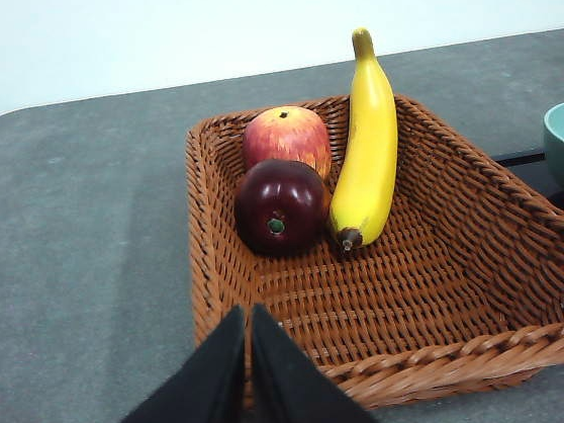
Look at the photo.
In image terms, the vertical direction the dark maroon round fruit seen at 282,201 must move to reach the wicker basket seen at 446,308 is down.
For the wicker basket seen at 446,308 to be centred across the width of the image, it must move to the left.
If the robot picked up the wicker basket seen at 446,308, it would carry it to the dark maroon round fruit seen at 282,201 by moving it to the left in the frame.
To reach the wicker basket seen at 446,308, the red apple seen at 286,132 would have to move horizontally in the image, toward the right.
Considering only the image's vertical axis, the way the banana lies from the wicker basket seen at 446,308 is up.
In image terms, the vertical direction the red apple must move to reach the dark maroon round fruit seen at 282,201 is down.
